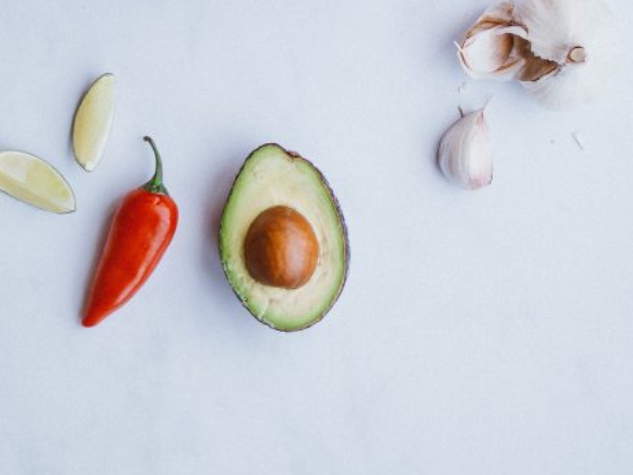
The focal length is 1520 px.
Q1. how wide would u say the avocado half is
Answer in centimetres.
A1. Just about 6.6 centimetres.

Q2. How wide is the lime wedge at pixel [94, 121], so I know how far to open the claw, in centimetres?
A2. Somewhere near 2.0 centimetres.

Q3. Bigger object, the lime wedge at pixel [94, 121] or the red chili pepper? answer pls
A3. Looks like the red chili pepper.

